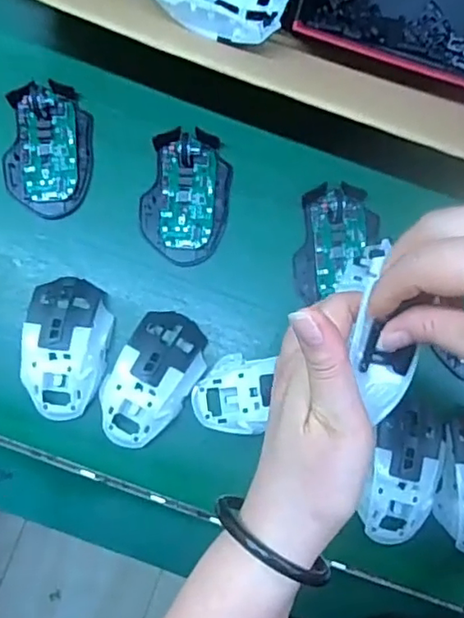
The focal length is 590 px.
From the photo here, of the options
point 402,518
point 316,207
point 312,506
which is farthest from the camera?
point 316,207

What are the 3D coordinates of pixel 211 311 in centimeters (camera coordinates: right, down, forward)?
(-1.8, 0.2, 51.1)

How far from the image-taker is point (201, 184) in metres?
0.52

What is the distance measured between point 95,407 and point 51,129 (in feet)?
0.80

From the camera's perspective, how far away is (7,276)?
51.8cm

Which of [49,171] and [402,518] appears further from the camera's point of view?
[49,171]

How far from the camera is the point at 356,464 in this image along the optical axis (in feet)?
0.81

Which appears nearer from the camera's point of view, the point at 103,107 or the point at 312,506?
the point at 312,506

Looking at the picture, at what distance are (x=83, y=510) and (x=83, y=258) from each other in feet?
0.70

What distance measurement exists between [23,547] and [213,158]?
103.3cm

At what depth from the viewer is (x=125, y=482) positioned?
0.50 m

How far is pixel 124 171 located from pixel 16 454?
0.26 meters

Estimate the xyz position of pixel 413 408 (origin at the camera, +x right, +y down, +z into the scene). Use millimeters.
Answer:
(153, 84, 488)

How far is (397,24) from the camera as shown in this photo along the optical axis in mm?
478

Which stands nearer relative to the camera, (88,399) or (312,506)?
(312,506)

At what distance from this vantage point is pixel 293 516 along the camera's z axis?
0.25 metres

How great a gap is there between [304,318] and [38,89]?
1.287ft

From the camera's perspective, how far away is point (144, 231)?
517mm

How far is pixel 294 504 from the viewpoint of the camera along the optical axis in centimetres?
24.9

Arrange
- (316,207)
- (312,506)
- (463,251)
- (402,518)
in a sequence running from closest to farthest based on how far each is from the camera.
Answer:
(463,251) → (312,506) → (402,518) → (316,207)

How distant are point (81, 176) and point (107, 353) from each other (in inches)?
6.21

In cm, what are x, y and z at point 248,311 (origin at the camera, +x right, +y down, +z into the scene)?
(1.4, 0.2, 51.2)

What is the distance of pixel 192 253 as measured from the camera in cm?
51.3
